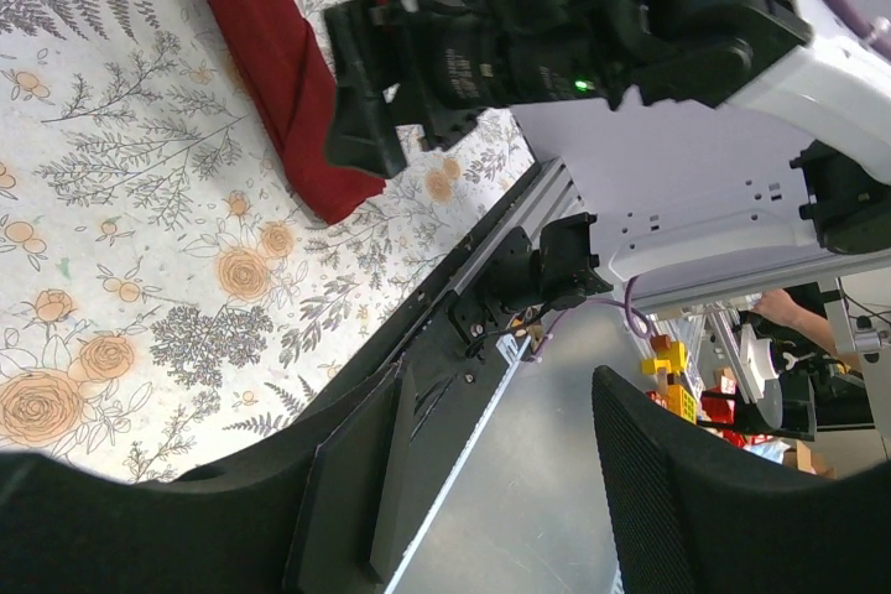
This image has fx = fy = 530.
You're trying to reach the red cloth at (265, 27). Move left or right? Left, I think.
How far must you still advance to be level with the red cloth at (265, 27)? Around 38cm forward.
